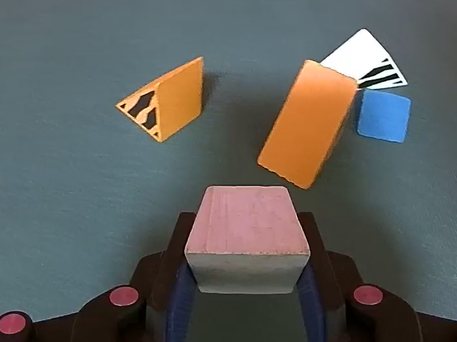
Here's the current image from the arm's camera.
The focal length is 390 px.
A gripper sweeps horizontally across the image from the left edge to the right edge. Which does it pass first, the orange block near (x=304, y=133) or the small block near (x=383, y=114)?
the orange block
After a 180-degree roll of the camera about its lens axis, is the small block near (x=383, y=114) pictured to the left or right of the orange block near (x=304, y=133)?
left
